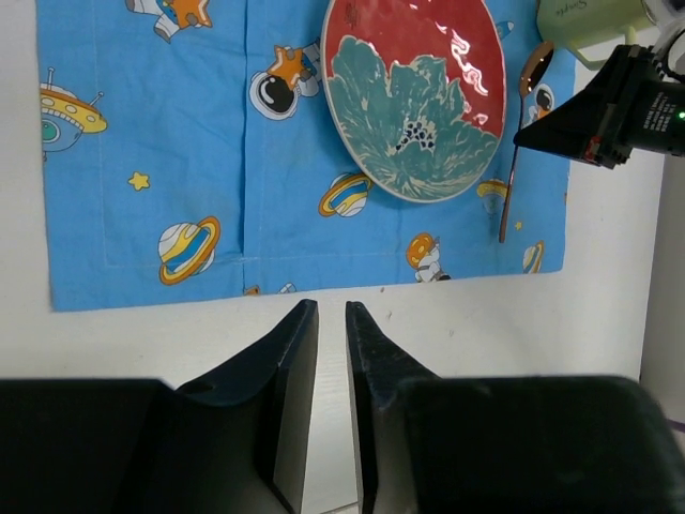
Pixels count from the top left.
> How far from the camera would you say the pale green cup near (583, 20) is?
about 43.9 cm
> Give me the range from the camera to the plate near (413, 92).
about 38.0 cm
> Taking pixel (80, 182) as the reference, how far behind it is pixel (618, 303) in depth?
about 39.0 cm
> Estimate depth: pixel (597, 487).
about 2.9 cm
